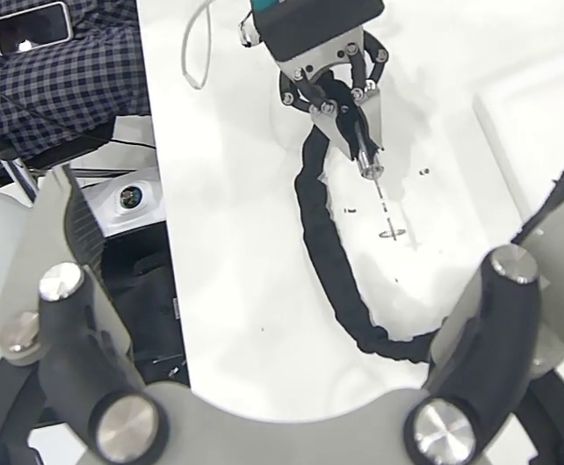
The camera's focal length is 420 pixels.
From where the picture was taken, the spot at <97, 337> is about 0.082 meters away.
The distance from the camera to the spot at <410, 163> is 0.407 meters.
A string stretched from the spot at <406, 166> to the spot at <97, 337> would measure 0.370 meters.
